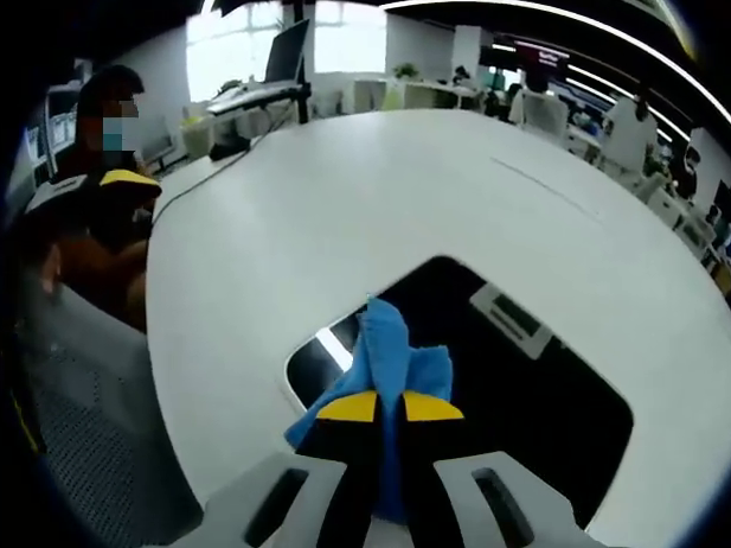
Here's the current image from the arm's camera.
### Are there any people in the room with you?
Yes, there are several people in the room.

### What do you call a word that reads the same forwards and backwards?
A palindrome

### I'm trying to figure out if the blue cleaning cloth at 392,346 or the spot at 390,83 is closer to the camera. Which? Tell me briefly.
The blue cleaning cloth at 392,346 is closer.

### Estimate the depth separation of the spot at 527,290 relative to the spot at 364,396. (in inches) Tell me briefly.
Roughly 3.4 inches farther from the camera.

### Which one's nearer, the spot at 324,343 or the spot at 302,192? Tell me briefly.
I'd say the spot at 324,343.

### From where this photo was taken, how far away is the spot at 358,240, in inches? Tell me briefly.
Around 8.8 inches.

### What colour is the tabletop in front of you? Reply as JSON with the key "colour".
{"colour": "white"}

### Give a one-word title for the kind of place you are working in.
Office

